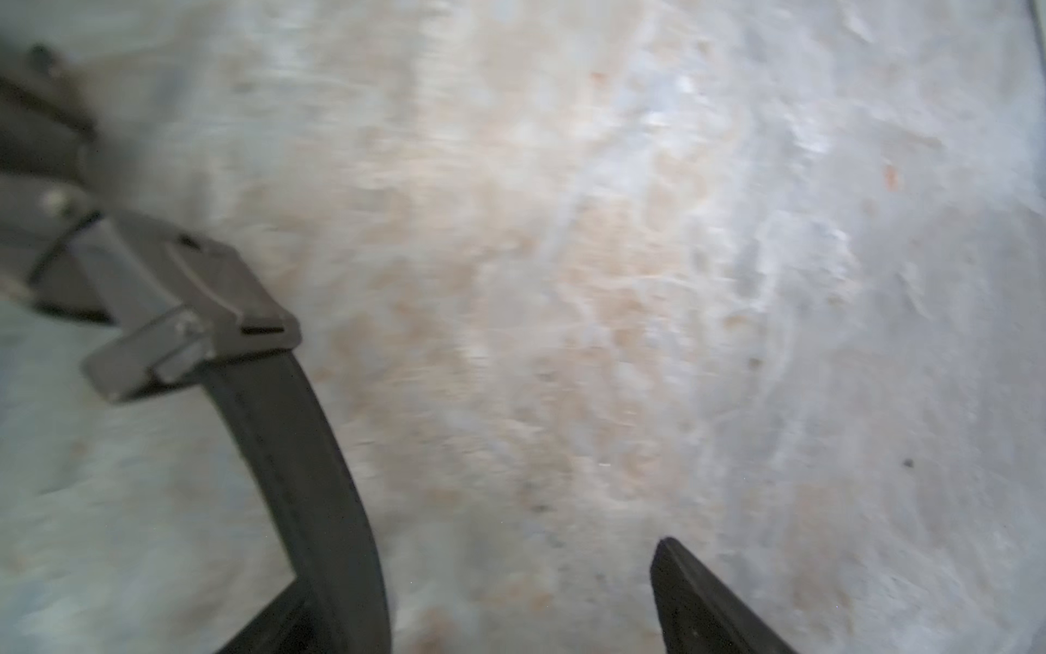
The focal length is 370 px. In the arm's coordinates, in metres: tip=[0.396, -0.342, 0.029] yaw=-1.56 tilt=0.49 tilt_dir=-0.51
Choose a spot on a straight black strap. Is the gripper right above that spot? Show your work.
Straight black strap: pixel (354, 603)
Where the gripper would land: (501, 522)
Gap right in the picture ≈ -0.034 m
Gap up in the picture ≈ 0.007 m (measured parallel to the ground, though from here the point appears below the landing spot)
Picture right, in the arm's axes = (cos(yaw), sin(yaw)) = (cos(-1.56), sin(-1.56)) = (0.011, -1.000)
Picture up, in the arm's axes = (-sin(yaw), cos(yaw)) = (1.000, 0.011)
Move = gap right * picture right + gap up * picture up = -0.034 * (0.011, -1.000) + 0.007 * (1.000, 0.011) = (0.007, 0.034) m
Goal = tip + move = (0.396, -0.342) + (0.007, 0.034) = (0.403, -0.308) m
Distance to move = sqrt(0.007^2 + 0.034^2) = 0.035 m
Lined up (within 0.02 m)? 0.035 >= 0.02, so no
